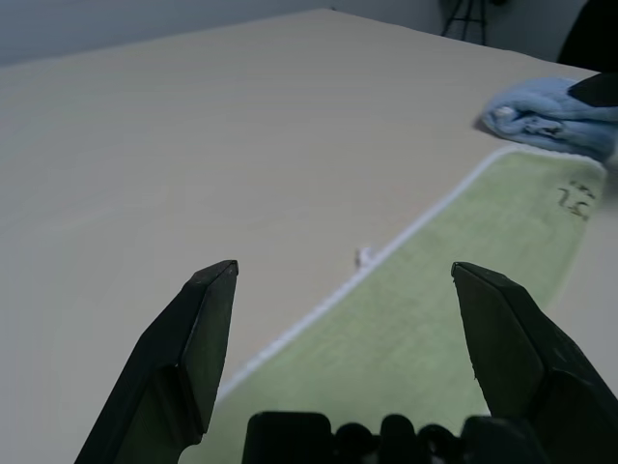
[INFO] estimated 3D distance, point (16, 378) to point (438, 333) (cm): 27.6
[INFO] estimated 3D distance, point (435, 47) to point (103, 249) (cm): 76.7
[INFO] estimated 3D distance, point (37, 195) to point (442, 382) (cm): 41.9
[INFO] measured depth of point (16, 378) (cm): 24.0
[INFO] point (37, 195) depth estimate (cm): 39.2
[INFO] nearest pick (point (435, 47), point (442, 382)): point (442, 382)
